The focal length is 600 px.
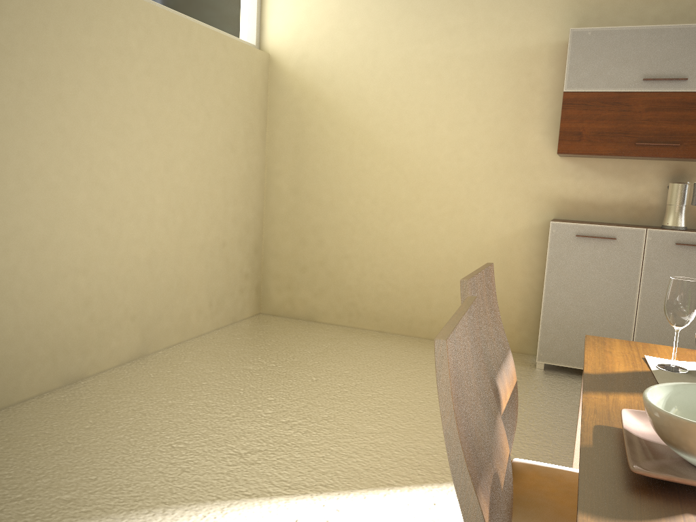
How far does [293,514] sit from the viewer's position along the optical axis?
220 cm

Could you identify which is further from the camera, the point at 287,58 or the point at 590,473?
the point at 287,58

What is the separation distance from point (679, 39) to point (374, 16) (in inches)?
83.6

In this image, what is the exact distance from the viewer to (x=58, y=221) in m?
3.18

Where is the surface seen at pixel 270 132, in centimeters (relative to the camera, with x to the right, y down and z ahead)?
(-65, -108, 507)

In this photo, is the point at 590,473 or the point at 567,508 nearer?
the point at 590,473

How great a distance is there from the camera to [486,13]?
14.2 ft

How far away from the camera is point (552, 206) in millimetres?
4298

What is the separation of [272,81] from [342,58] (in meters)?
0.65

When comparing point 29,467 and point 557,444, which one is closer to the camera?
point 29,467

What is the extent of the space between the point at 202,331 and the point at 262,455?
6.63ft

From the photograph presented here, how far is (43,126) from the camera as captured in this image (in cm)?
303

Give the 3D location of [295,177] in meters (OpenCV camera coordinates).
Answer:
(-0.44, -0.70, 5.03)

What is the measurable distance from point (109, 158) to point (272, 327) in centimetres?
195

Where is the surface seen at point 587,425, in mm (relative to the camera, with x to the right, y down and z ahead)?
(454, 313, 1143)

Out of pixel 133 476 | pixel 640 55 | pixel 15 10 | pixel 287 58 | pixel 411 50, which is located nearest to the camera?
pixel 133 476

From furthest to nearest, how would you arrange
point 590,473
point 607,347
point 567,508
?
point 607,347, point 567,508, point 590,473

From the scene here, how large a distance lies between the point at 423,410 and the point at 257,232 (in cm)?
243

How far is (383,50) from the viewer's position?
15.2 ft

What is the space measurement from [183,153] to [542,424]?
9.24 feet

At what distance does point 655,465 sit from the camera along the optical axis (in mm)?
964

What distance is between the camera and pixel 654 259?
12.4ft

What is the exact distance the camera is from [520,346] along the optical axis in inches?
177
